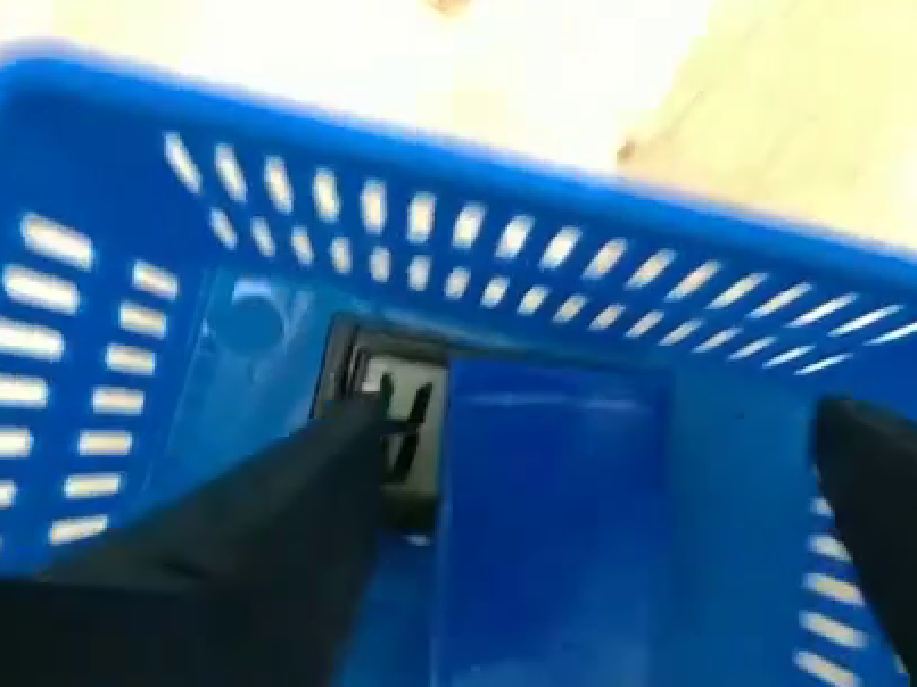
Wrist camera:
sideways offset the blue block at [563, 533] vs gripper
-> 0.4 cm to the left
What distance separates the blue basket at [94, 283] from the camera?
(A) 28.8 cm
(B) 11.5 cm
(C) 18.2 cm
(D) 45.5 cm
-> B
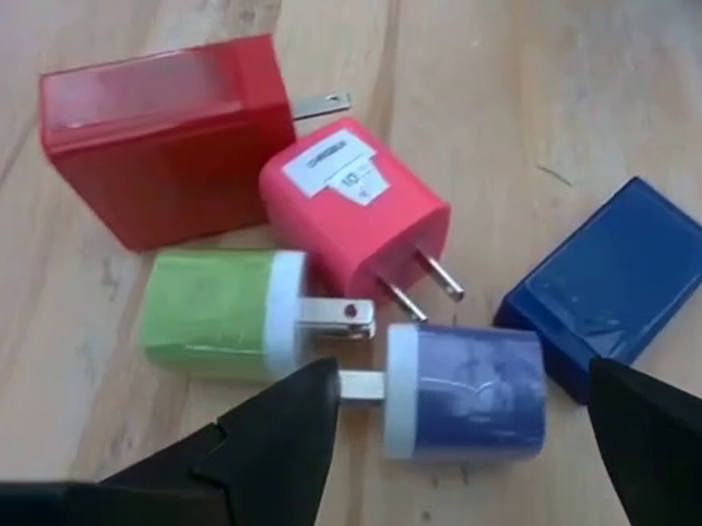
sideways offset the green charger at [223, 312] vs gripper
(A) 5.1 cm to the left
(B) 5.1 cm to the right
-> A
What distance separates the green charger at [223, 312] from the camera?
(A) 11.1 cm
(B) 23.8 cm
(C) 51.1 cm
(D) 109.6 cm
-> A
